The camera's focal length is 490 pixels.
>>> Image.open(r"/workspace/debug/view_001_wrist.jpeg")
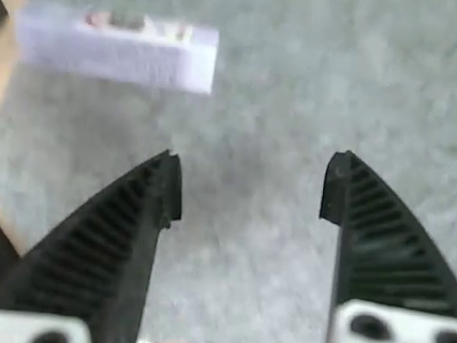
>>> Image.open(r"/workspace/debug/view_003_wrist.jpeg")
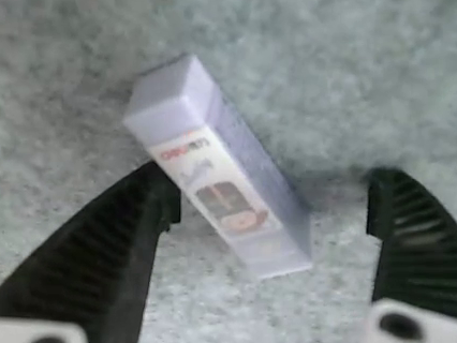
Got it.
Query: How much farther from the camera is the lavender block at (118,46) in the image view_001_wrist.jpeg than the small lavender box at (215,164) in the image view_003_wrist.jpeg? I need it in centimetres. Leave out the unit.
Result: 4.3
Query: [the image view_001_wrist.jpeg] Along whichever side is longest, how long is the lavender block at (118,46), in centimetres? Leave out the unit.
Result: 6.3
